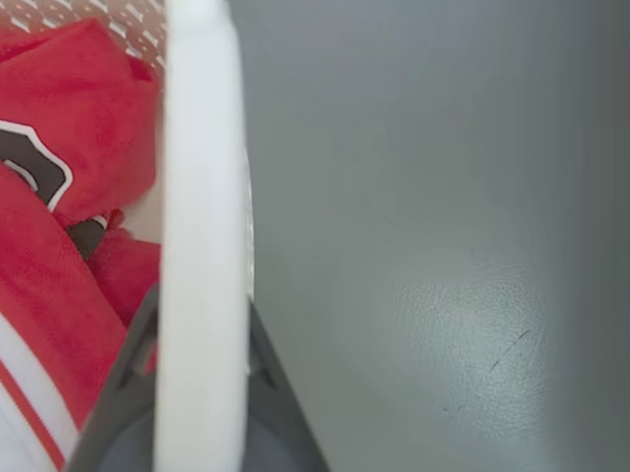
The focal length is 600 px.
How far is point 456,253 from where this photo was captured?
26.0 cm

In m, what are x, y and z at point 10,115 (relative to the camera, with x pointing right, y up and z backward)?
(-0.099, 0.040, -0.181)

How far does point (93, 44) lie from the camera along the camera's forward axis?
7.22 inches

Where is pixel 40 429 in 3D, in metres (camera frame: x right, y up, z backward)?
(-0.080, -0.058, -0.163)

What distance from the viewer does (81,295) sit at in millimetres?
184

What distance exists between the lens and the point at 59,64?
18.2cm

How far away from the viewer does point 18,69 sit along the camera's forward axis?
0.587 feet

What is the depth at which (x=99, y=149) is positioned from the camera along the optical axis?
191mm

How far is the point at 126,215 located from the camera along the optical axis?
21.4 centimetres

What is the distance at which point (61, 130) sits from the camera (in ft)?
0.608

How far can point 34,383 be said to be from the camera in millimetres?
165
